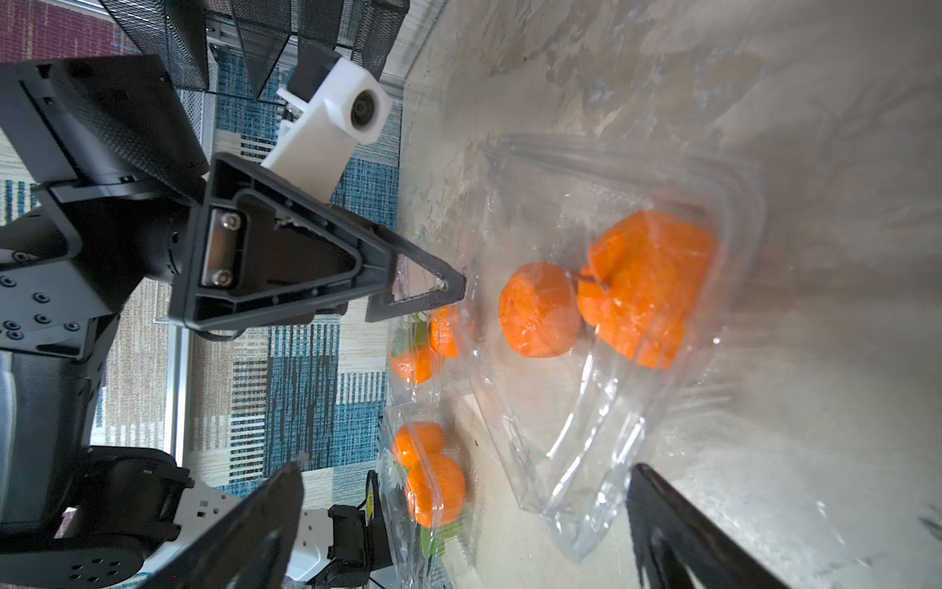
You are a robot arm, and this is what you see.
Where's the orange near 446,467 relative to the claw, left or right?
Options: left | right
left
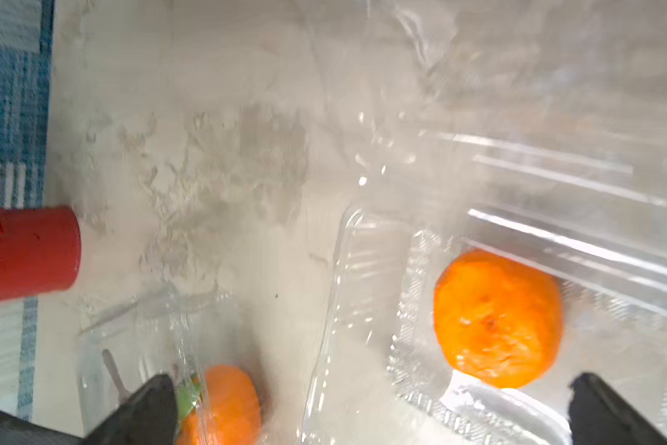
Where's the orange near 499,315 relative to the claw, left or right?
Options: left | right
right
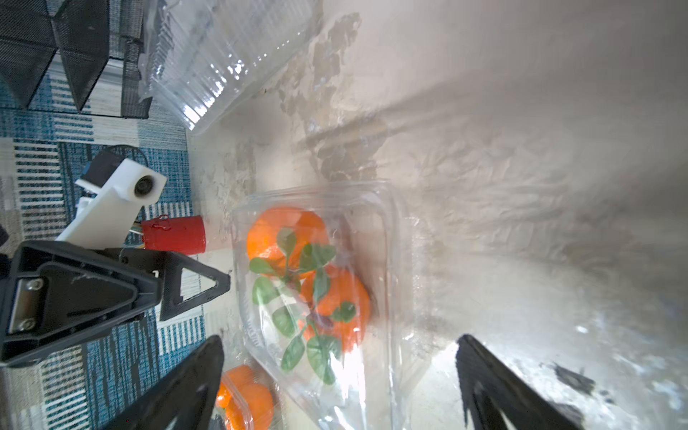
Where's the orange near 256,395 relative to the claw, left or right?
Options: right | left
left
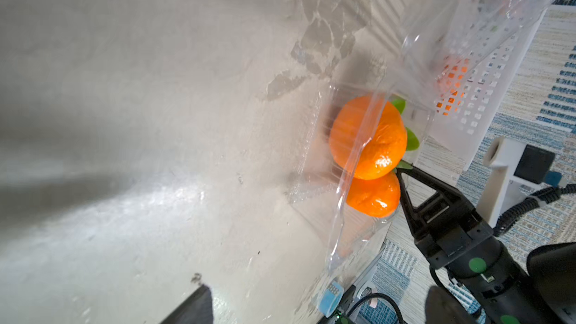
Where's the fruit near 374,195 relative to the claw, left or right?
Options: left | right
right
